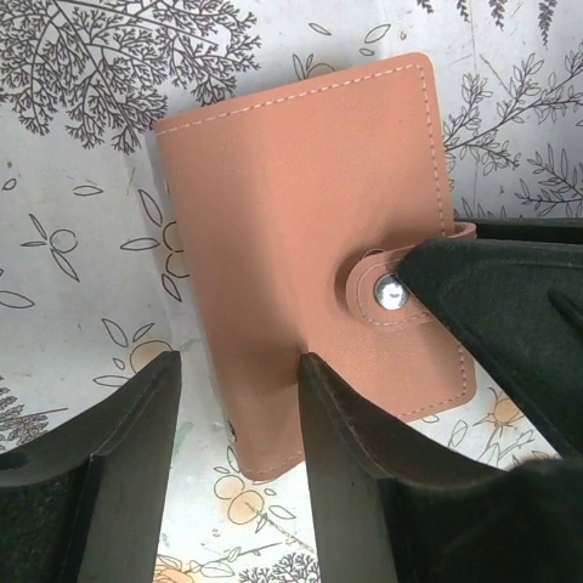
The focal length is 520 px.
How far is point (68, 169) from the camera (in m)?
0.138
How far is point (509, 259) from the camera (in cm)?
12.4
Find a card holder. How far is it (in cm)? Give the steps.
Pixel: (304, 164)
Opposite edges: (197, 301), (472, 233)
Apparent size = sqrt((472 - 197)^2 + (301 - 233)^2) = 283 px
Physical size: about 7.9 cm
Depth = focal length * physical size / apparent size = 520 * 7.9 / 283 = 14.5 cm
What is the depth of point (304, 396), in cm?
13.1
